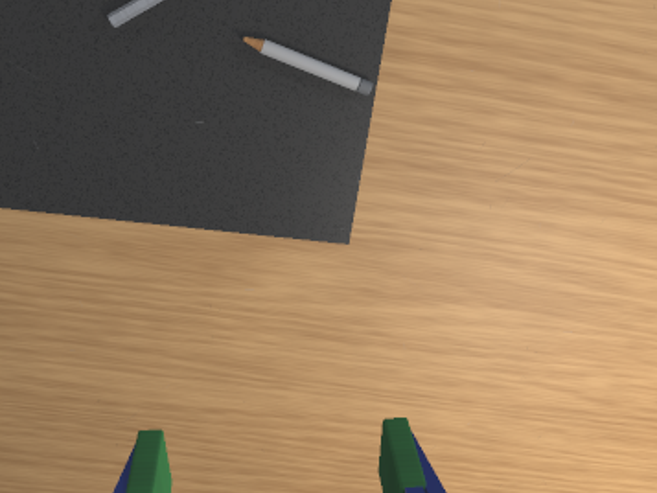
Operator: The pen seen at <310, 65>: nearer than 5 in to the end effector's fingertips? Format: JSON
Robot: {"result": false}
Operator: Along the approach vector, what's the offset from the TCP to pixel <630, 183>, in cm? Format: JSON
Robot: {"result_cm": 29.2}
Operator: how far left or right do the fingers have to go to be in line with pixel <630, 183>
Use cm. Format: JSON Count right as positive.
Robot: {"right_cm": 25.5}
